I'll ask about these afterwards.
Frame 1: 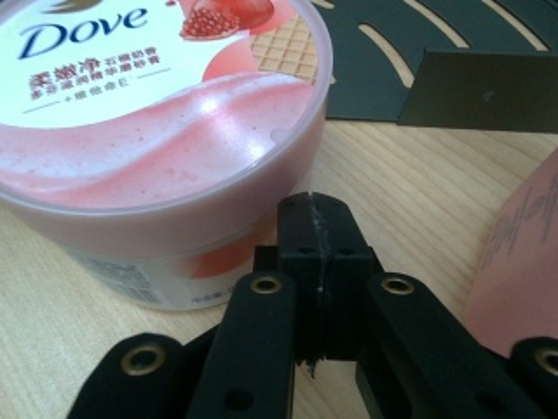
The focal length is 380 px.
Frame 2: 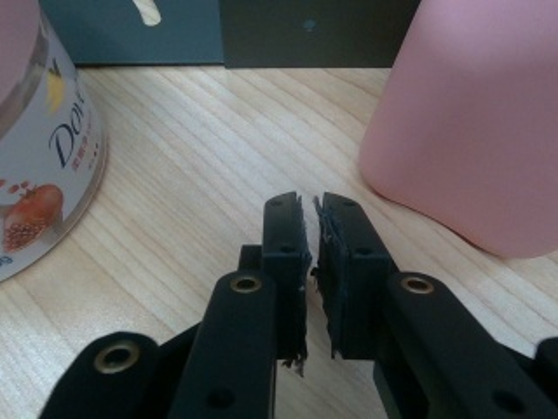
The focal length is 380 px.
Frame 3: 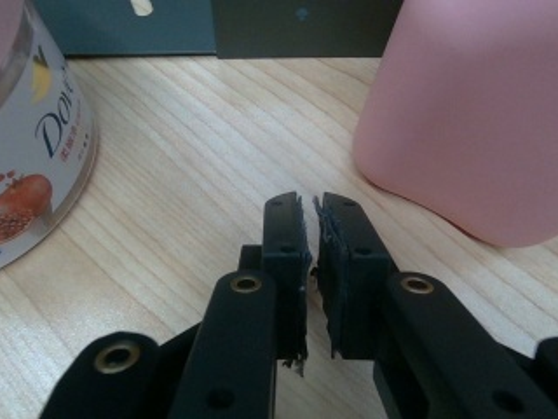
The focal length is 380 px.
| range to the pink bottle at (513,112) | 78 mm |
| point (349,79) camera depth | 151 mm |
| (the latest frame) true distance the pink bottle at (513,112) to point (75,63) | 152 mm |
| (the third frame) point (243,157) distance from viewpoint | 133 mm |
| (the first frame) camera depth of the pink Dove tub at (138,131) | 81 mm |
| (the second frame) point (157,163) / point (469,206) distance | 102 mm |
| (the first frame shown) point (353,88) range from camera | 186 mm |
